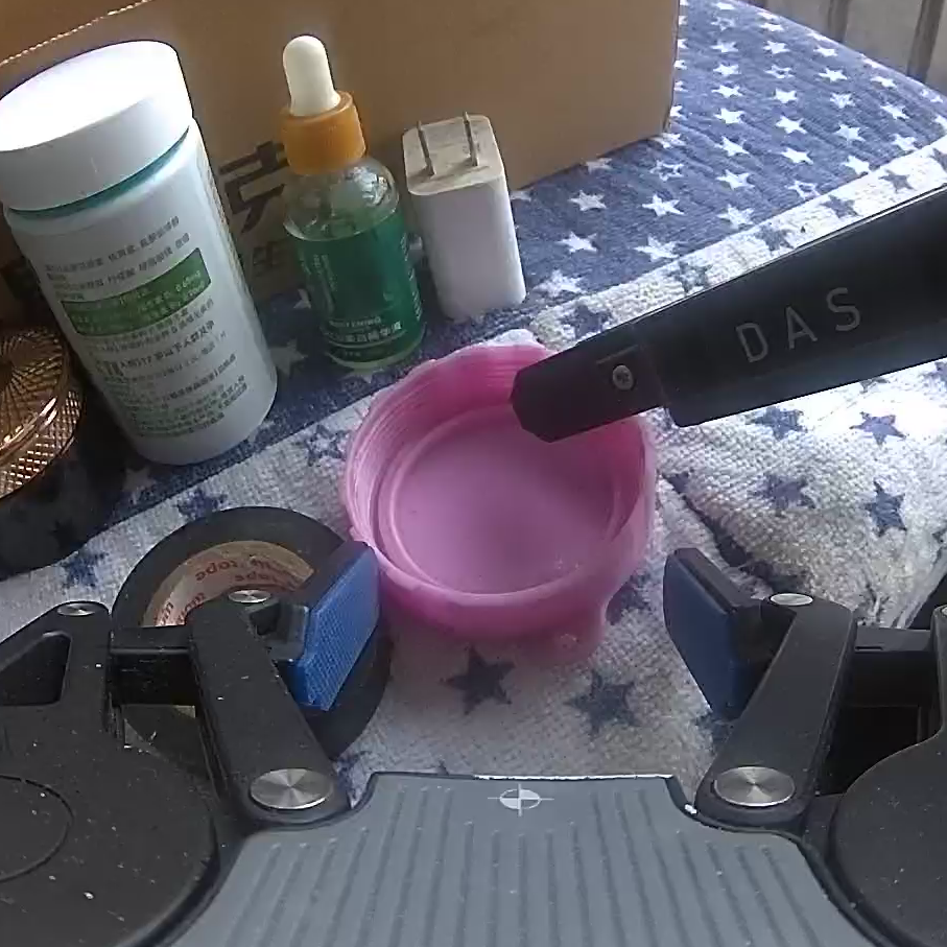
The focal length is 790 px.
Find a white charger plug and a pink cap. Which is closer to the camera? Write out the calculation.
White charger plug: pixel (465, 213), depth ≈ 21.7 cm
Pink cap: pixel (501, 505), depth ≈ 17.8 cm
Compare the depths: 17.8 < 21.7
Closer: pink cap
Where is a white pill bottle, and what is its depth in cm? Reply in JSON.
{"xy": [125, 255], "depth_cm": 15.6}
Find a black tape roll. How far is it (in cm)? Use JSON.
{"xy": [240, 568], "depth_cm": 17.2}
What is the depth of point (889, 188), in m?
0.285
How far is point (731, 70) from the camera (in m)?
0.367
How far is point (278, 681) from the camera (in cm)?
8.3
